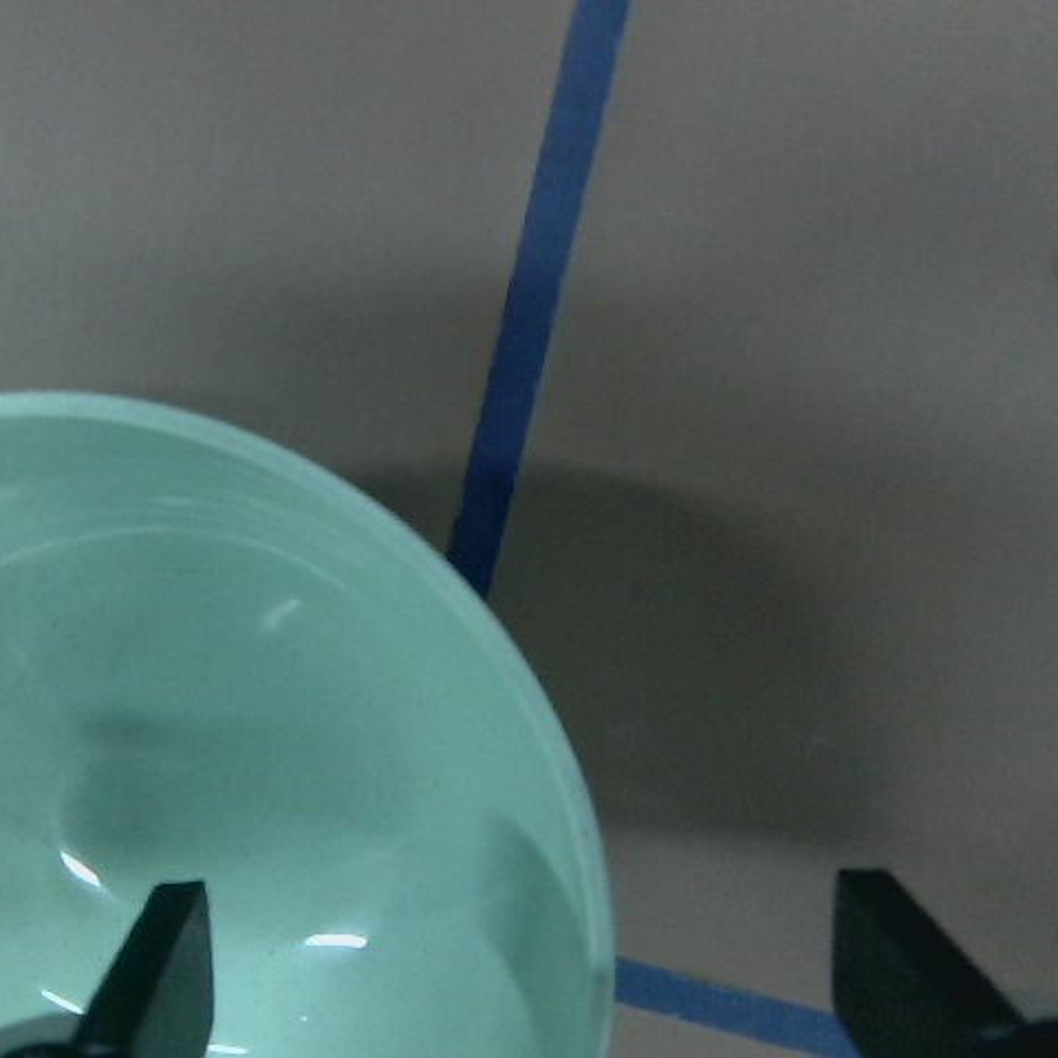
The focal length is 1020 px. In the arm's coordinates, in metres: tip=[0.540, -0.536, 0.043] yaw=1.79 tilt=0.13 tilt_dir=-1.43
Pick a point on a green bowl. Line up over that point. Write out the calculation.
Green bowl: pixel (124, 662)
Spot straight below the gripper: (516, 890)
Offset right in the image: about -0.075 m
Offset up in the image: about 0.030 m
Image right, in the arm's axes = (cos(yaw), sin(yaw)) = (cos(1.79), sin(1.79)) = (-0.217, 0.976)
Image up, in the arm's axes = (-sin(yaw), cos(yaw)) = (-0.976, -0.217)
Move = offset right * image right + offset up * image up = -0.075 * (-0.217, 0.976) + 0.030 * (-0.976, -0.217) = (-0.013, -0.080) m
New position = tip + move = (0.540, -0.536) + (-0.013, -0.080) = (0.527, -0.616) m
Length of the move = sqrt((-0.013)^2 + (-0.080)^2) = 0.081 m
Lined up to begin with (within 0.02 m)? 0.081 >= 0.02, so no
